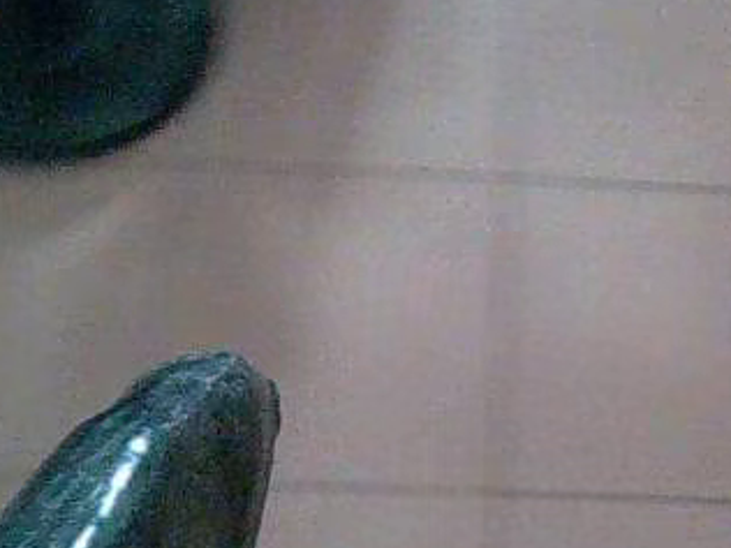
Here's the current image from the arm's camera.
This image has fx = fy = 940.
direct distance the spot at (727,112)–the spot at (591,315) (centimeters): 24.2
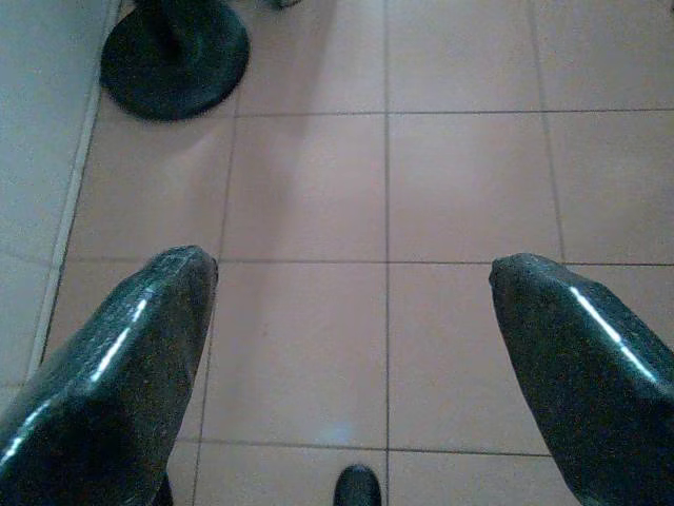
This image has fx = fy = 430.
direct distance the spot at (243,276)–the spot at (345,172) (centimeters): 26.0
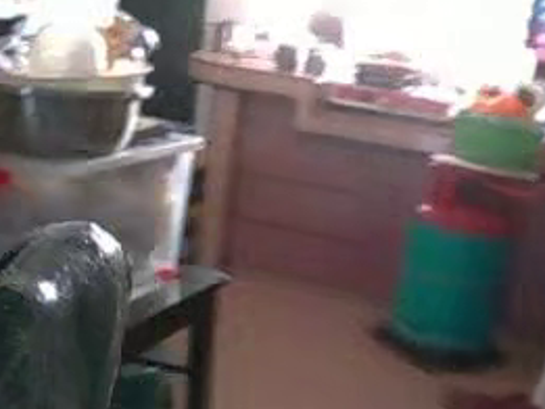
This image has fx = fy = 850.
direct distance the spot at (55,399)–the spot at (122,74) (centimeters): 117.8
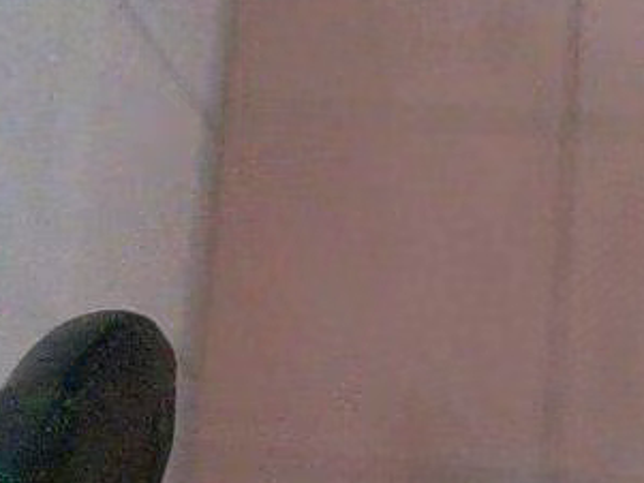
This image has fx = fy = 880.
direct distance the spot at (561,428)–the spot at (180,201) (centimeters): 32.5
